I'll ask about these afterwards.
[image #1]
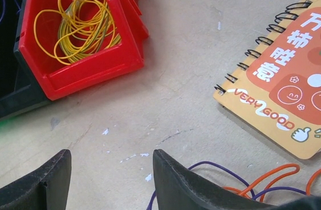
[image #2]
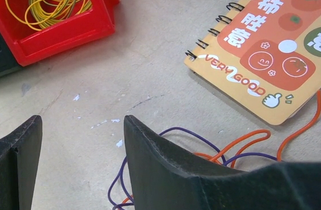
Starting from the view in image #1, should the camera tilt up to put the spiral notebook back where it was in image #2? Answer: No.
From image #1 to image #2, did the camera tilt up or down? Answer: Down.
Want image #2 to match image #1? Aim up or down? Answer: Up.
